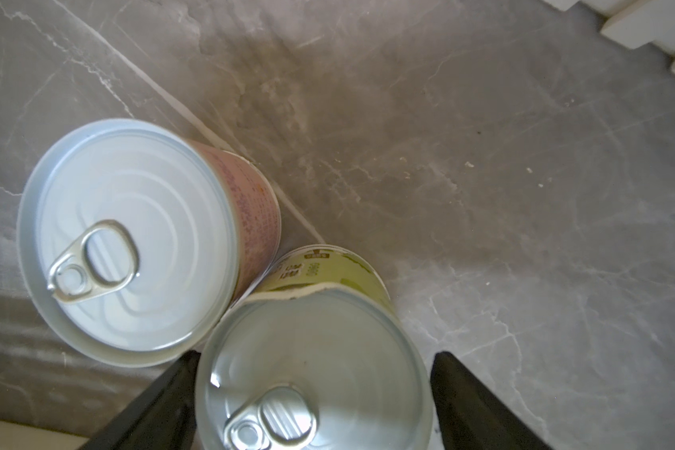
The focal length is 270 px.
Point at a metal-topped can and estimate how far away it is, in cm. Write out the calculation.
Location: (312, 374)
Edges: (204, 347), (414, 347)
Apparent span = 414 - 204 = 210 px
Actual span ≈ 6.5 cm
Depth = focal length · actual span / apparent span = 270 · 6.5 / 210 = 8.4 cm
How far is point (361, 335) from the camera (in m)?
0.08
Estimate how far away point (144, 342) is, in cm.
9.2
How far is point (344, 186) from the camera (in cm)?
14.4
